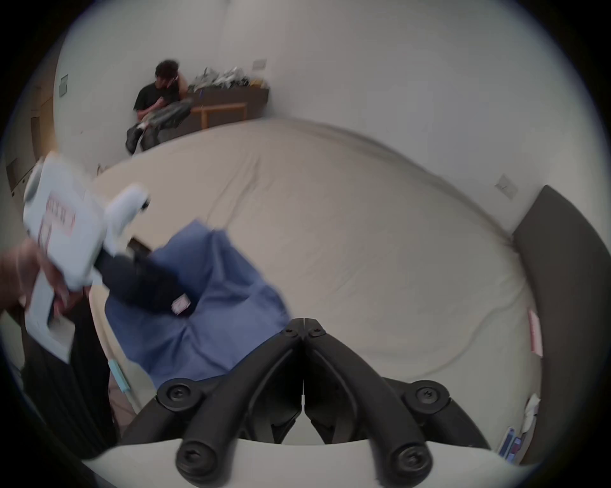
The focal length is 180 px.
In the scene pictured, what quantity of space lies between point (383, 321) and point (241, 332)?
0.719 feet

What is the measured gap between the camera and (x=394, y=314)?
0.274 meters

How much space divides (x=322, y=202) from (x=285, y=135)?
637 millimetres

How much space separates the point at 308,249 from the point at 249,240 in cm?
11.3

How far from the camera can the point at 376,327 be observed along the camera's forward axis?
25.5 cm

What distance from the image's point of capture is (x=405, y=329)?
25.7cm

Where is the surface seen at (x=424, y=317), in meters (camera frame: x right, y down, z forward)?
(0.225, 0.139, 0.275)

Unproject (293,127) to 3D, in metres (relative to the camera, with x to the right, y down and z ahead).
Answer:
(-0.081, -0.758, 1.012)

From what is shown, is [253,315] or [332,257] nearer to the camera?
[253,315]

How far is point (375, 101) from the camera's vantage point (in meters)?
0.886

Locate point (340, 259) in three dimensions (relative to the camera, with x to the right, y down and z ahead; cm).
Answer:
(6.6, 2.9, 33.5)

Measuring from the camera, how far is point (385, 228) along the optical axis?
0.431 metres

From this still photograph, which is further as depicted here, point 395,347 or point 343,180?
point 343,180

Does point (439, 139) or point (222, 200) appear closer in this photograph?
point (222, 200)

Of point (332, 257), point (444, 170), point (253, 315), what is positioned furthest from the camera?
point (444, 170)

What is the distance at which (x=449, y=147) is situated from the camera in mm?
779

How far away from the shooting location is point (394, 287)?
0.313 metres

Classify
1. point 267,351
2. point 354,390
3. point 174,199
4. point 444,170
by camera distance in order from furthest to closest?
point 444,170, point 174,199, point 267,351, point 354,390

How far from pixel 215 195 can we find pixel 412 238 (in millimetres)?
518

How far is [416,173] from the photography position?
86.4 cm

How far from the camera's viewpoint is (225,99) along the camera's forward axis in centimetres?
98.2

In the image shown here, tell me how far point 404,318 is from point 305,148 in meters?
0.748

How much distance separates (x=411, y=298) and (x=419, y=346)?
9.4cm
